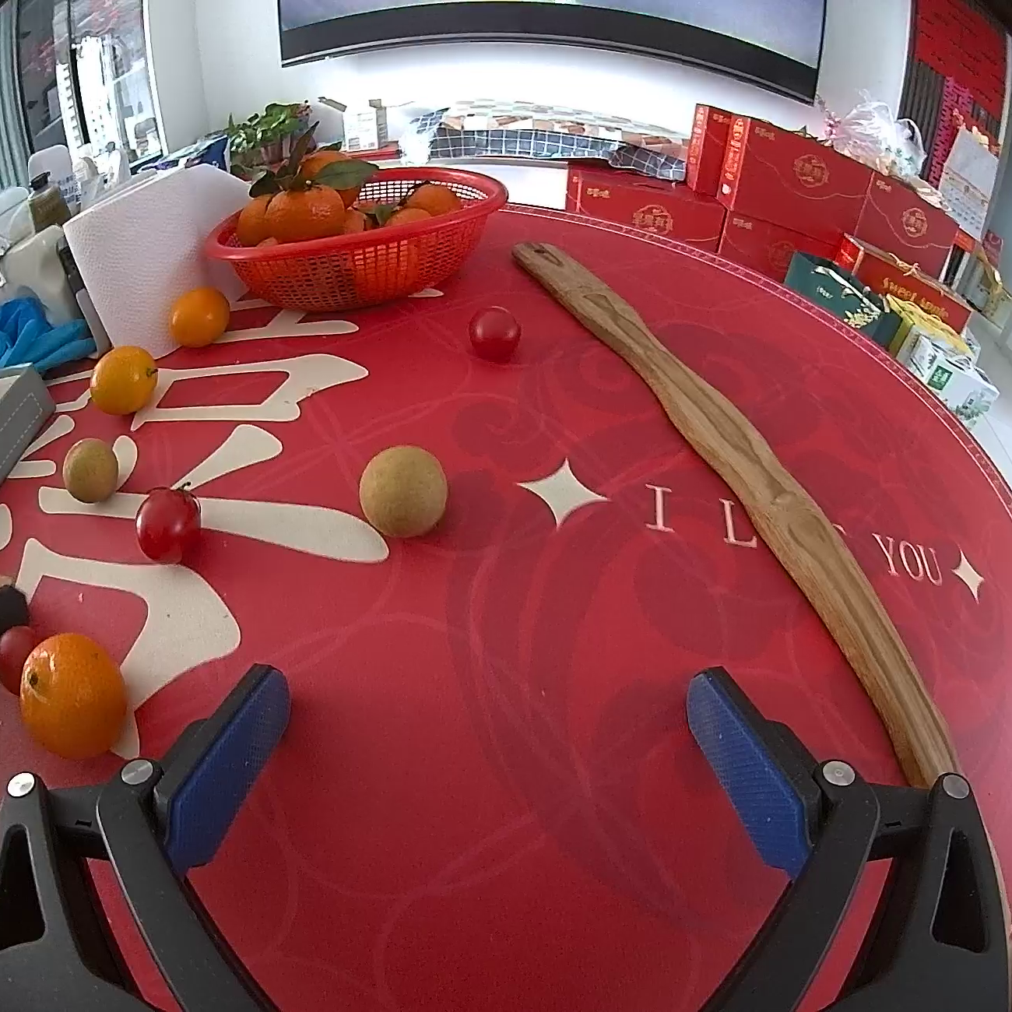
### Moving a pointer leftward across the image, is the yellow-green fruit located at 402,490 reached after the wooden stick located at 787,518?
yes

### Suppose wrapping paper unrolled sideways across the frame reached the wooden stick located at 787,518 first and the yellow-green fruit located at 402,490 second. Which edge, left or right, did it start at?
right

